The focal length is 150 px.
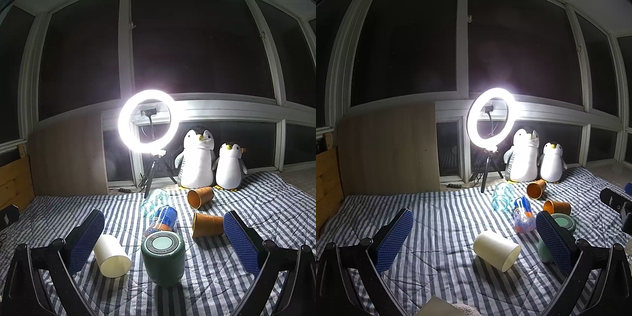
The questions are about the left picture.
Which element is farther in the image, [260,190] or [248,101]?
[248,101]

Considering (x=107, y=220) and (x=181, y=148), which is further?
(x=181, y=148)

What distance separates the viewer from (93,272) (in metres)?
0.261

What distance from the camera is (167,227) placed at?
1.182ft

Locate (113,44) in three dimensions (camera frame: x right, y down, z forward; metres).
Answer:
(-0.250, -0.632, 0.629)

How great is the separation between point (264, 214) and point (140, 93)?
60.8 centimetres

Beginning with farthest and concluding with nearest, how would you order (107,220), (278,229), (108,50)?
(108,50) → (107,220) → (278,229)

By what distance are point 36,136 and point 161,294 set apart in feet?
3.238

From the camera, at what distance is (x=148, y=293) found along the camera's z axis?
0.695 feet

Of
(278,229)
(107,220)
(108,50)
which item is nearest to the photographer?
(278,229)

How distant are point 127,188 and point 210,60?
84.6 centimetres

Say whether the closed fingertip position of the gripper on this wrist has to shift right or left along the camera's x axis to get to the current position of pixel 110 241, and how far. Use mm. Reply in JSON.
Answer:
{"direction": "left", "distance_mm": 120}

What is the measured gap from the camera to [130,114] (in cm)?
53.7

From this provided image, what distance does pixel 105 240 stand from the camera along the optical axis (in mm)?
301

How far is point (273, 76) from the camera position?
0.638m

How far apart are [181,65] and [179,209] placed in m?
0.698

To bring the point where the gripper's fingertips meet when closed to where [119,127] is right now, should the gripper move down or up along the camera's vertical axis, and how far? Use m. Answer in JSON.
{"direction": "up", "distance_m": 0.160}

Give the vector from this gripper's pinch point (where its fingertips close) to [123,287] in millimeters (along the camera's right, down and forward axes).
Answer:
(-82, 227, 97)

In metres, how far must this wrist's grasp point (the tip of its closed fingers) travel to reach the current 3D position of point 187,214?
0.398

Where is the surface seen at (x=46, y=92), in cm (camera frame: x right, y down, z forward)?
(-70.2, -42.8, 68.7)

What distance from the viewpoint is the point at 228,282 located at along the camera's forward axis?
0.667 ft

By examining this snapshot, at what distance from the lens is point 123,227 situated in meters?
0.446

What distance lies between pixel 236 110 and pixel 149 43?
59.4 centimetres

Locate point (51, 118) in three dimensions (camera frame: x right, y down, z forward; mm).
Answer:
(-623, -240, 698)

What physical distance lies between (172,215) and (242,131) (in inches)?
24.84

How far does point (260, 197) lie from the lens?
46.7 cm

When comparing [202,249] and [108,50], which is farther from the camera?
[108,50]
